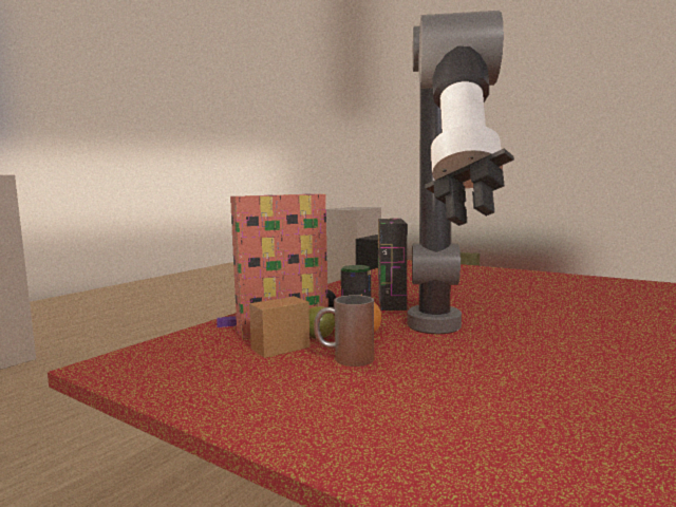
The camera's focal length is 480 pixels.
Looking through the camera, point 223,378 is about 76.0 centimetres away.
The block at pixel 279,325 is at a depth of 85.5 centimetres.
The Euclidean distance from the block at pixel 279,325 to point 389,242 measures 37.8 centimetres.
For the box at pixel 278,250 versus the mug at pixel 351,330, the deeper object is the box.
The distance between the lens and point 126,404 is 67.8 centimetres.
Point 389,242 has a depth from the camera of 111.7 centimetres.
